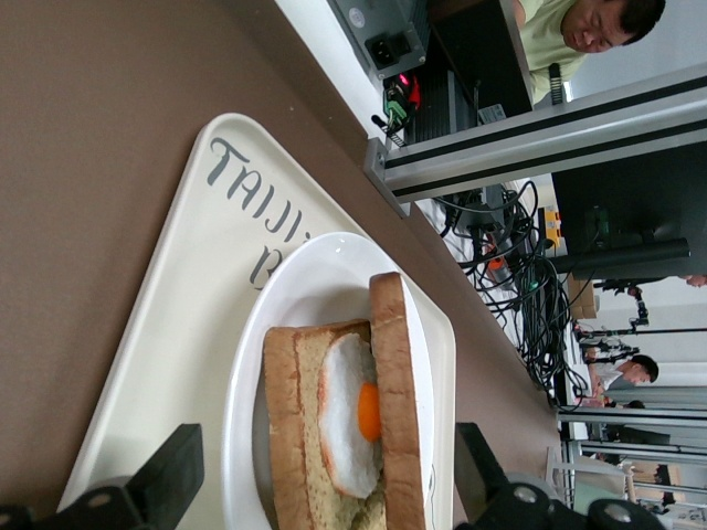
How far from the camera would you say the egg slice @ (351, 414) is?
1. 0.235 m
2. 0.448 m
1

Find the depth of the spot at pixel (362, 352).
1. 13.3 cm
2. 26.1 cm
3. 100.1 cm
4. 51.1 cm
2

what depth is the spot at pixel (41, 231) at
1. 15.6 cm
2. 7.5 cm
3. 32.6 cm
1

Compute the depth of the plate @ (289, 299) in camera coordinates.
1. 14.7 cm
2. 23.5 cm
2

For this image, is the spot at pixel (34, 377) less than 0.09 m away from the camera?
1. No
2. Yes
1

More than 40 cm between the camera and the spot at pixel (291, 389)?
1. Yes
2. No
2

